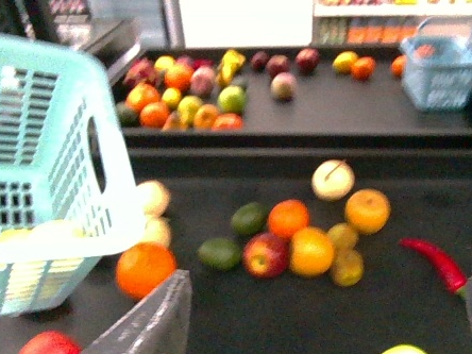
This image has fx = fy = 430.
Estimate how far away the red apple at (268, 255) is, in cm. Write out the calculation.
Actual size ≈ 7.9 cm
Opposite edges: (242, 255), (288, 255)
Size in the image = 288 − 242 = 46 px
Distance from the camera = focal length × actual size ÷ size in the image = 430 × 7.9 ÷ 46 = 73.8 cm
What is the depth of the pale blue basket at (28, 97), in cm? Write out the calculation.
Actual size ≈ 29.7 cm
Opposite edges: (47, 44), (47, 308)
Size in the image = 308 − 44 = 264 px
Distance from the camera = focal length × actual size ÷ size in the image = 430 × 29.7 ÷ 264 = 48.4 cm
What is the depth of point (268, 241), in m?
0.737
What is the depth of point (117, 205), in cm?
40.8
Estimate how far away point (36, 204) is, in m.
0.559
